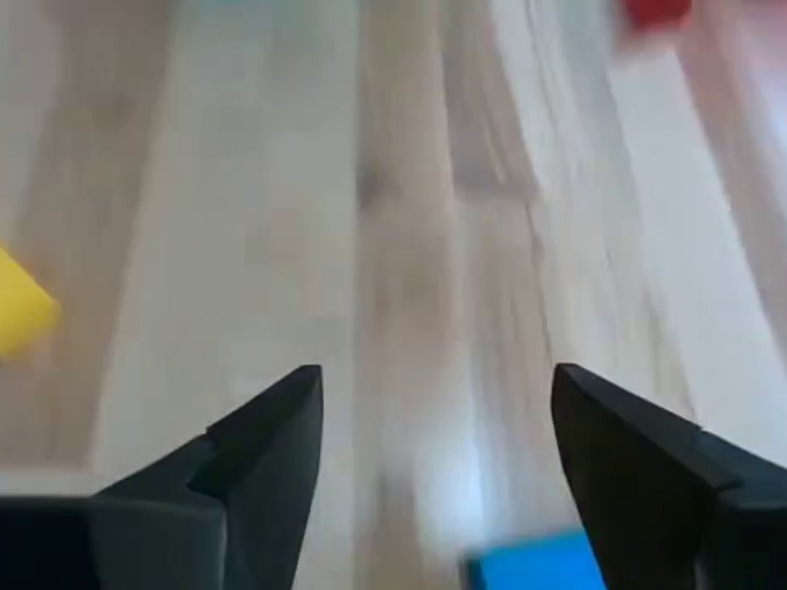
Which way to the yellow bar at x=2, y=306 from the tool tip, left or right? Left
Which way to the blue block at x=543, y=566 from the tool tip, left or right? Right
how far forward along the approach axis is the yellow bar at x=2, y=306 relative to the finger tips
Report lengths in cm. 6.9cm
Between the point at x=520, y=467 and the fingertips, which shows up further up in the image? The fingertips
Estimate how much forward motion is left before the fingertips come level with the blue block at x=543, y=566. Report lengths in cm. 2.7cm
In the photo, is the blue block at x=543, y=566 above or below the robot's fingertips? Below
